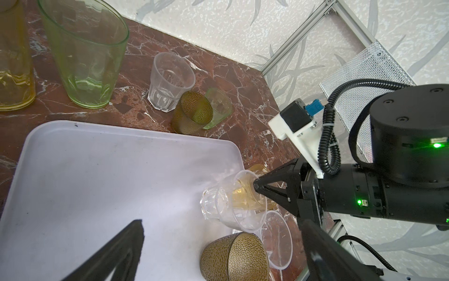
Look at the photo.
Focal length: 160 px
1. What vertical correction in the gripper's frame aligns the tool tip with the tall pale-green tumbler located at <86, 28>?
Up: 11.8 cm.
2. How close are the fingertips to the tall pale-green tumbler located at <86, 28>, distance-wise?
Approx. 29.8 cm.
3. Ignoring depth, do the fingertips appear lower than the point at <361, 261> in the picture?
No.
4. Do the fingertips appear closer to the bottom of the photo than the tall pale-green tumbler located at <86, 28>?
Yes.
